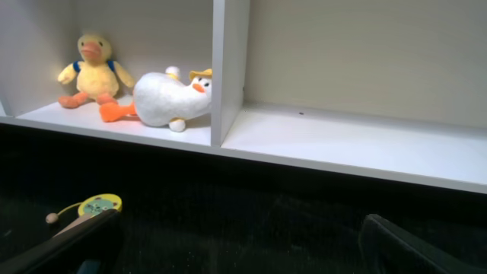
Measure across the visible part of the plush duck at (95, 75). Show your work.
Actual size ≈ 11.1 cm
Opposite edges: (94, 35), (96, 101)
Size in pixels = √((96 - 94)² + (101 - 35)²) = 66 px
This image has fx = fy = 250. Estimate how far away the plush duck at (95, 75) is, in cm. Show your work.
Depth = focal length · actual size / size in pixels = 250 · 11.1 / 66 = 42.0 cm
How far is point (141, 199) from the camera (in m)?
0.360
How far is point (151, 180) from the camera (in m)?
0.398
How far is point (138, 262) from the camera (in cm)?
27.1
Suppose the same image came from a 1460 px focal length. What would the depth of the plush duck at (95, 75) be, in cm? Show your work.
Depth = focal length · actual size / size in pixels = 1460 · 11.1 / 66 = 245.5 cm
